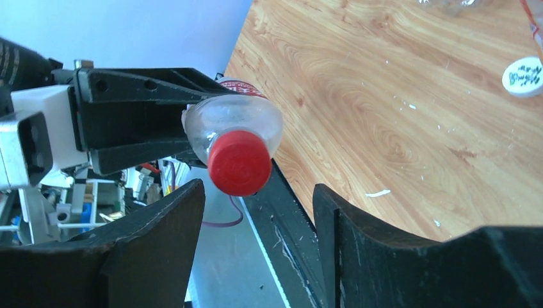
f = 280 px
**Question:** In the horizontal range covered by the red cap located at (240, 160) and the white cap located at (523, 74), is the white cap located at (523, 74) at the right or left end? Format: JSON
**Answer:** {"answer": "right"}

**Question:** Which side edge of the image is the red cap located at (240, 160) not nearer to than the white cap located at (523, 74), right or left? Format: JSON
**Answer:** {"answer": "right"}

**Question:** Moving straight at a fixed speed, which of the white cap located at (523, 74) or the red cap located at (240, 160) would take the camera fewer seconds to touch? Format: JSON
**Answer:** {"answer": "the red cap"}

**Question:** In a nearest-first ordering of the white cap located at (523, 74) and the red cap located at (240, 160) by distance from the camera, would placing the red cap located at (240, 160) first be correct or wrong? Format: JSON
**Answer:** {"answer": "correct"}

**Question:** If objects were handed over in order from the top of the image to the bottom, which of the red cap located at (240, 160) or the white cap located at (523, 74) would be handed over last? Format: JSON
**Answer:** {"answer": "the red cap"}

